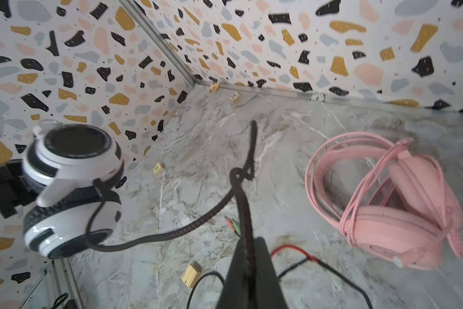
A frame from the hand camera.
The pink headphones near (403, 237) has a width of 0.163 m.
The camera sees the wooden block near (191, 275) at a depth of 0.417 m.
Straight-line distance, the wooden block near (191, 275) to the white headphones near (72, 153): 0.322 m.
